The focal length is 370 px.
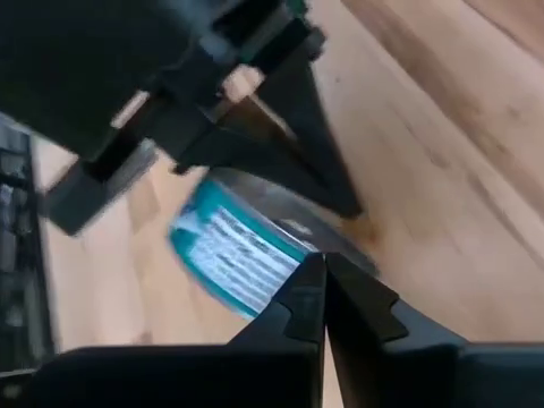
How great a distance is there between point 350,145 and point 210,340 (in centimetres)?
13.9

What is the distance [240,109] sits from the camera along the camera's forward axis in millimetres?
147

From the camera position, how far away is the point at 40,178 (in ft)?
1.232

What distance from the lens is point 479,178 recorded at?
161 millimetres

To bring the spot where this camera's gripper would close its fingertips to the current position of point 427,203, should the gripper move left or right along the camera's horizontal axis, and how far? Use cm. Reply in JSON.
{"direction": "right", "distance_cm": 5.7}

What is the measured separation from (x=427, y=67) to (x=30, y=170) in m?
0.388

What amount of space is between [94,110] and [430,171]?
0.144 meters

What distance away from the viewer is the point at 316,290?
0.078 metres

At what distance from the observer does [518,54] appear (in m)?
0.166

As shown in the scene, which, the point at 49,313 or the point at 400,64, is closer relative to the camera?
the point at 400,64

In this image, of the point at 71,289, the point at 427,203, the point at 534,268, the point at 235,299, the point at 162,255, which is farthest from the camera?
the point at 71,289

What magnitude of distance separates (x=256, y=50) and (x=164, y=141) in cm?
4.6

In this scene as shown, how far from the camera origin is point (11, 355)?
0.278 metres

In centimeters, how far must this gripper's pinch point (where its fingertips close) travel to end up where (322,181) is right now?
5.4

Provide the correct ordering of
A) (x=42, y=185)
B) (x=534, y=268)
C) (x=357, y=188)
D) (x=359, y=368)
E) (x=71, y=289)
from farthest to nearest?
(x=42, y=185) > (x=71, y=289) > (x=357, y=188) > (x=534, y=268) > (x=359, y=368)

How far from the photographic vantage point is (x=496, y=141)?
16.1 cm

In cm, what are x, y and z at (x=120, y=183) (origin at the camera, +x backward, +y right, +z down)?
(-14.6, -5.9, -0.8)

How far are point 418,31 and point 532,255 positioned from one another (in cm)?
13.0

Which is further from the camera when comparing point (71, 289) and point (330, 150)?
point (71, 289)

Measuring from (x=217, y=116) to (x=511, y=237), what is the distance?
0.428 ft

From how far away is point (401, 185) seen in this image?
0.591 ft

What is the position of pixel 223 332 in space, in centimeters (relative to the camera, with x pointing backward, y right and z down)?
(-21.4, -2.7, 7.4)

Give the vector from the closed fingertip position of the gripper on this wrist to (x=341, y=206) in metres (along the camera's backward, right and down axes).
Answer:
(-0.051, 0.014, -0.018)

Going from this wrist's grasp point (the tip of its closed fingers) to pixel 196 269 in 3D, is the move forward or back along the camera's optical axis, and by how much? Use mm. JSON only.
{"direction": "forward", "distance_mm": 19}

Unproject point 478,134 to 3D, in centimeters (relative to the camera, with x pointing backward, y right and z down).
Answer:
(-16.6, 9.7, -3.3)

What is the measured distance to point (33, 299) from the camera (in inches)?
12.59
